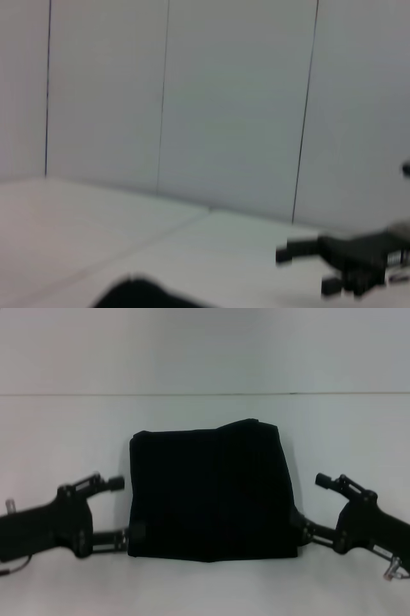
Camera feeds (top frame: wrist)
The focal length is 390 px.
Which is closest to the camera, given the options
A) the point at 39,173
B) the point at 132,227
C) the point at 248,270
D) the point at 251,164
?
the point at 248,270

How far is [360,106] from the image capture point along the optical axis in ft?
2.67

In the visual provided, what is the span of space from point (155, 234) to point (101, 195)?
280 mm

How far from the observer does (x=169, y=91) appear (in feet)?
3.16

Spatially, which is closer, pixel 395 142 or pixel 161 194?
pixel 395 142

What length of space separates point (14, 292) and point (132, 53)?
0.66m

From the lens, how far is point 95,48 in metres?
1.02

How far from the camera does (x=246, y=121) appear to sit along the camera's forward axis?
90.2 centimetres

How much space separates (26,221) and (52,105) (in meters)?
0.45

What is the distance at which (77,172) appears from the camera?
3.573 feet

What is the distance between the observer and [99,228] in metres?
0.73

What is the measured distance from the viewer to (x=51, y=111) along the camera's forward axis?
1.09 meters

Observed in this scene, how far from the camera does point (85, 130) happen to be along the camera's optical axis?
1064 mm

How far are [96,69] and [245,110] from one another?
16.44 inches

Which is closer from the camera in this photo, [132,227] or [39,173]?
[132,227]

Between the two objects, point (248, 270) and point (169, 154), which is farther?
point (169, 154)

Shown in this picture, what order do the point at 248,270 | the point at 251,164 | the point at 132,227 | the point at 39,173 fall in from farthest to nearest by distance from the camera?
1. the point at 39,173
2. the point at 251,164
3. the point at 132,227
4. the point at 248,270

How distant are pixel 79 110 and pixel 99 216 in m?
0.38

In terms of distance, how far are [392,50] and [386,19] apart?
61 millimetres

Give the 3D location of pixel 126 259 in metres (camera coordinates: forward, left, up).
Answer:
(0.611, 0.114, -0.161)

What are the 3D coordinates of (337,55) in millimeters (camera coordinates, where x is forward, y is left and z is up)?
(818, -284, 208)

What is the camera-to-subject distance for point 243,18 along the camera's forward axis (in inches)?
34.59

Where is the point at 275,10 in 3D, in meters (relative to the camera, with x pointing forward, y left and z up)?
(0.852, -0.161, 0.315)
